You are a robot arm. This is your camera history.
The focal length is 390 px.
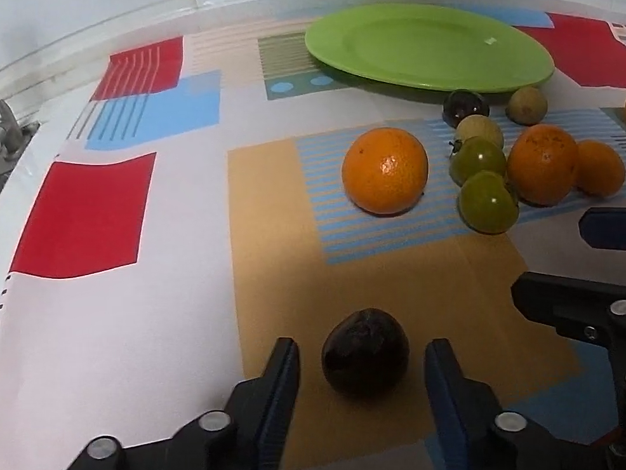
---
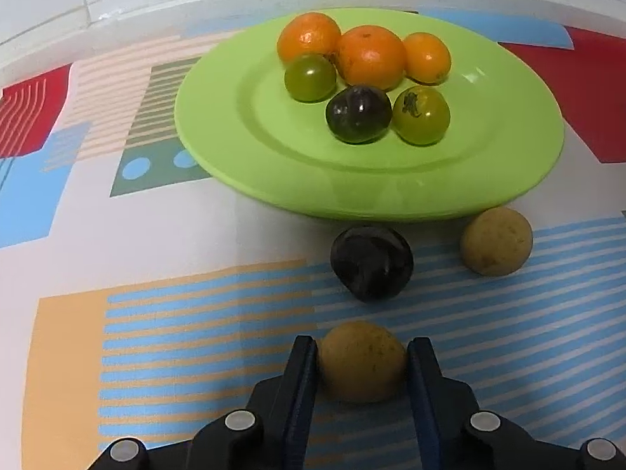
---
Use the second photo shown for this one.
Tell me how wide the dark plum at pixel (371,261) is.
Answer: 0.028m
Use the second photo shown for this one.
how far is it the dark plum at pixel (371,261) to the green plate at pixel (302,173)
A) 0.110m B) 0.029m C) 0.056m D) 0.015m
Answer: C)
